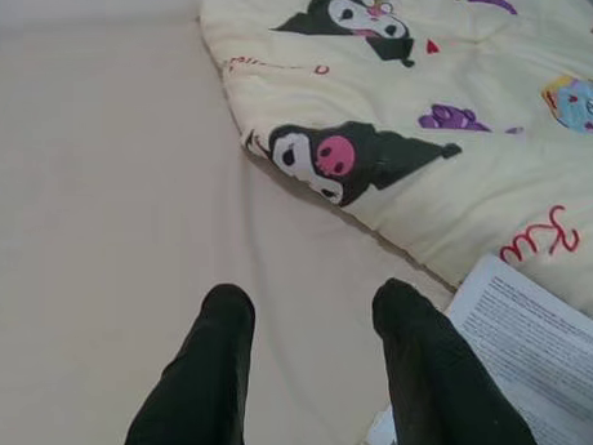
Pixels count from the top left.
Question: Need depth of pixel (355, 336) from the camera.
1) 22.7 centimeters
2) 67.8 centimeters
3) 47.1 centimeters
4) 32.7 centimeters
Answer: 3

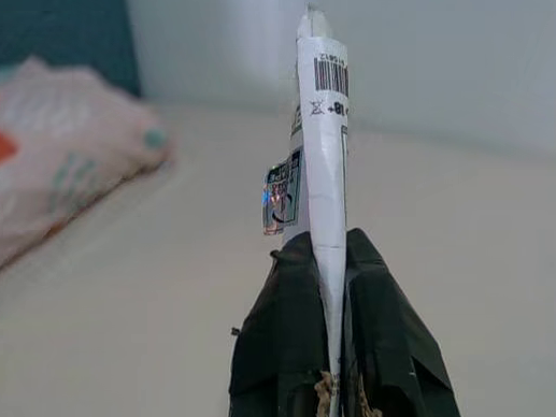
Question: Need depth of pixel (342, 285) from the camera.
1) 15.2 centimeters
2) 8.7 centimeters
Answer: 2

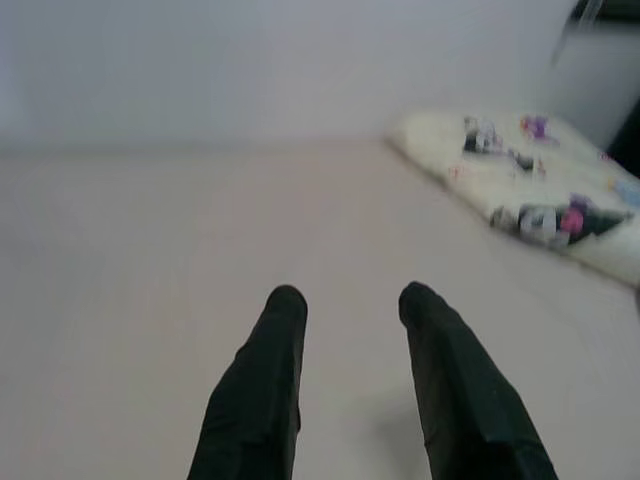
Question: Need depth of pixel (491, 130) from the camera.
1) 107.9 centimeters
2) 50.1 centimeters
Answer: 1

